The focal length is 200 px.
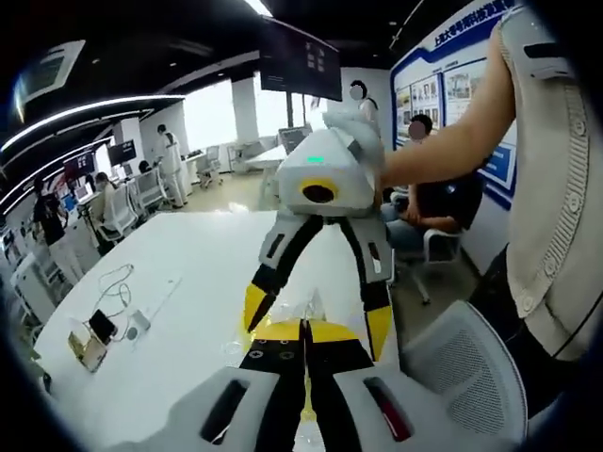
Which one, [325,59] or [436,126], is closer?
[325,59]

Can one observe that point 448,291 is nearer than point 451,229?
No

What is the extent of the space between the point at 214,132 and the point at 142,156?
295.0cm

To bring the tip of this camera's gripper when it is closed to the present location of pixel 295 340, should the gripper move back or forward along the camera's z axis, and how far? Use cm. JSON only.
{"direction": "back", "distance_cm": 4.2}

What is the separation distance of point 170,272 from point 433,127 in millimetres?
2970

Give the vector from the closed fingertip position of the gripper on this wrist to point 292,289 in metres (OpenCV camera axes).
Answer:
(-0.029, 0.104, 0.344)

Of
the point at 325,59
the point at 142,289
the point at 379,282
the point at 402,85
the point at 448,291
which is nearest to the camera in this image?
the point at 379,282

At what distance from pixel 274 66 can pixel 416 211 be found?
1034mm

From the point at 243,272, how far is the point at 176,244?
14.72 inches

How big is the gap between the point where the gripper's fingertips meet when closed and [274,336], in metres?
0.041

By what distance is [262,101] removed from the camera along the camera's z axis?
4048 millimetres

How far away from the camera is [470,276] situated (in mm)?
1252

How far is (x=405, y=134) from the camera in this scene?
3.126 metres

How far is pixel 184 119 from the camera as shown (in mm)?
4331

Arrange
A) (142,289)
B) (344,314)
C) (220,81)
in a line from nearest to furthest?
(344,314), (142,289), (220,81)

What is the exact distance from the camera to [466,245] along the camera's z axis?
1.465 metres

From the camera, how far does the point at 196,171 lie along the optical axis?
4213 mm

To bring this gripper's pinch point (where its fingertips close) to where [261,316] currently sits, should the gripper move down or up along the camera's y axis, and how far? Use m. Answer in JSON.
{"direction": "down", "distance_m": 0.036}

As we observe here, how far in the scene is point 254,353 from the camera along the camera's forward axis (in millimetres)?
68

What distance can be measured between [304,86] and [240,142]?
174.43 inches

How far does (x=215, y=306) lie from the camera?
0.417 metres

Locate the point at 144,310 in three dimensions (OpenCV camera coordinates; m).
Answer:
(-0.442, 0.232, 0.377)

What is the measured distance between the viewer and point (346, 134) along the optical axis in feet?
0.437

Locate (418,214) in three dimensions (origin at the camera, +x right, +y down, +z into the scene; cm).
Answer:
(65.3, -6.8, 101.6)

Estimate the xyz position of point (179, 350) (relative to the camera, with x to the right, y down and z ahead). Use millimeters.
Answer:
(-266, 264, 296)

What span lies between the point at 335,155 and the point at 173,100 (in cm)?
655.4

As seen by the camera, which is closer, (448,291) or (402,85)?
(448,291)
